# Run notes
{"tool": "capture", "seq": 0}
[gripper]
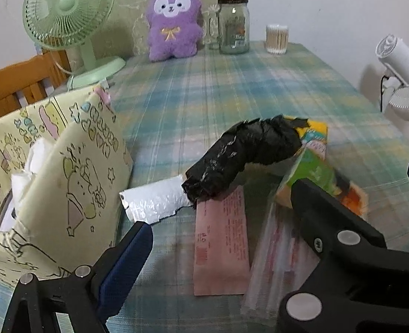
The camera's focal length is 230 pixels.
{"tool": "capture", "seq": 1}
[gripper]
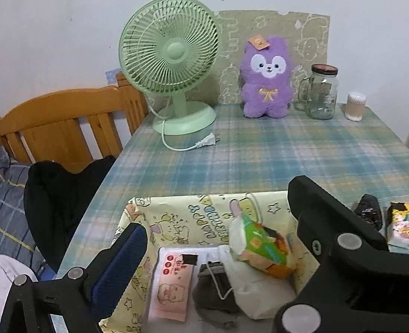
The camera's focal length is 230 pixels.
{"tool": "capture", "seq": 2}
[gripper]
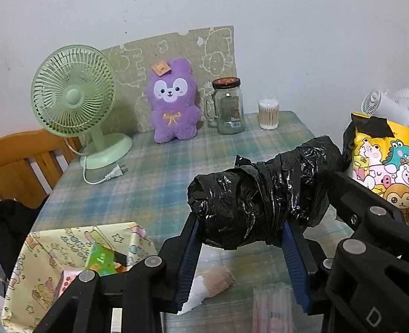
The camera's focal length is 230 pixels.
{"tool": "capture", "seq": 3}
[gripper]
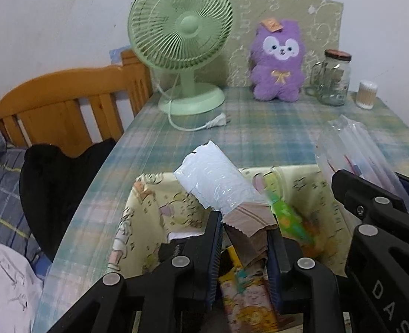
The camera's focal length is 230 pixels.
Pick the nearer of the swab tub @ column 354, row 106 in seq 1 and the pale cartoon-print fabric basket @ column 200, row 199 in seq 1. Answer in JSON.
{"answer": "pale cartoon-print fabric basket"}
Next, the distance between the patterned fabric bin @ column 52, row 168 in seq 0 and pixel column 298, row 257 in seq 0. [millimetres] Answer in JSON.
{"answer_mm": 157}
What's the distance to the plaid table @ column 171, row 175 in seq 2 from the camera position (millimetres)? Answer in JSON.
{"answer_mm": 493}
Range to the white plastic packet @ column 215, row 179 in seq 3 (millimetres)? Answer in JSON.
{"answer_mm": 130}
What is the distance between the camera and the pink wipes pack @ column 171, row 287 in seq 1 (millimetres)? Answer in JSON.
{"answer_mm": 241}
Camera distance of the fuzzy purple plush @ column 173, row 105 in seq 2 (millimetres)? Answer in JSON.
{"answer_mm": 570}
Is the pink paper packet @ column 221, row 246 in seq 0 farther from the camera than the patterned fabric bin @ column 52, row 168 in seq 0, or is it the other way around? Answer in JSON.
{"answer": "pink paper packet"}
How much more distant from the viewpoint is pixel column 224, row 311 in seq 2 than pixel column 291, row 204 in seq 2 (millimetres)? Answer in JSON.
{"answer_mm": 136}
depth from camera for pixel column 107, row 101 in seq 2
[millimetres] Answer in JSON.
{"answer_mm": 494}
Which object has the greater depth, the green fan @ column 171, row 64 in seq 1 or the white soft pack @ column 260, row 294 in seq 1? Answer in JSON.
{"answer": "green fan"}
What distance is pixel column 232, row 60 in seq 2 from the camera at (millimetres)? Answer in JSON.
{"answer_mm": 602}
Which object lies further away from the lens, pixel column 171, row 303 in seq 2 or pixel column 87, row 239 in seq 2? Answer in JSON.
{"answer": "pixel column 87, row 239 in seq 2"}
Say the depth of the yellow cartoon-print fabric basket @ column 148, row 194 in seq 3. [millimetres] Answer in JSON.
{"answer_mm": 220}
